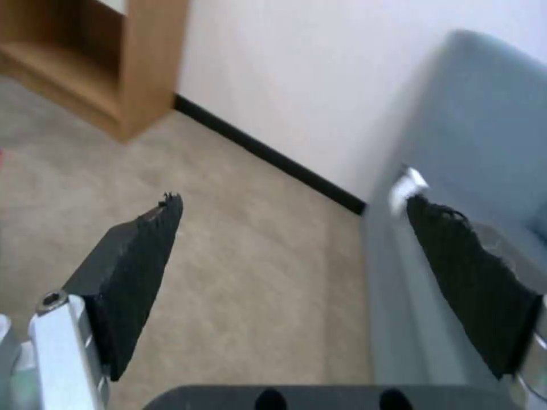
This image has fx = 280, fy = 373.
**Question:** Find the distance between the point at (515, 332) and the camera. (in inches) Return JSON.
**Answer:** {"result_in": 3.0}

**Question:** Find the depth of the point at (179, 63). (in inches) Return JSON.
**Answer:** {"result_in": 40.5}

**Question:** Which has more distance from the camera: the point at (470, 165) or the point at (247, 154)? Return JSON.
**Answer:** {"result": "point at (247, 154)"}

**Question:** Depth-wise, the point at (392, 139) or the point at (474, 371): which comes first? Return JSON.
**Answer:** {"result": "point at (474, 371)"}

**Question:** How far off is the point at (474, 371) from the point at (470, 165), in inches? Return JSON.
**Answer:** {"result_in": 24.1}

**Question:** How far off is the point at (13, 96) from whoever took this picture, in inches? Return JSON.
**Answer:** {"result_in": 30.9}

